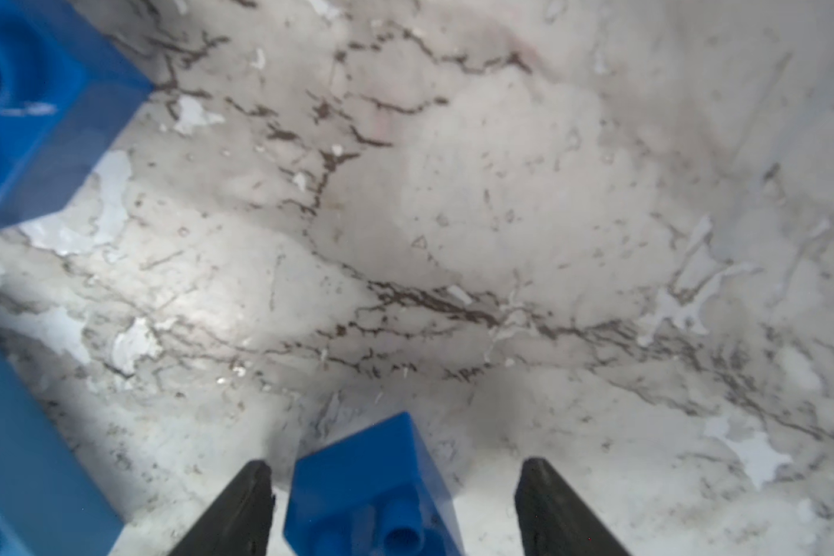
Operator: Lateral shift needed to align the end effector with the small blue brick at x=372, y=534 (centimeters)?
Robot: Maybe 0.3 cm to the left.
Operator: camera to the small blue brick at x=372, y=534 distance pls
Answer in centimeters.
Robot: Estimated at 7.9 cm.
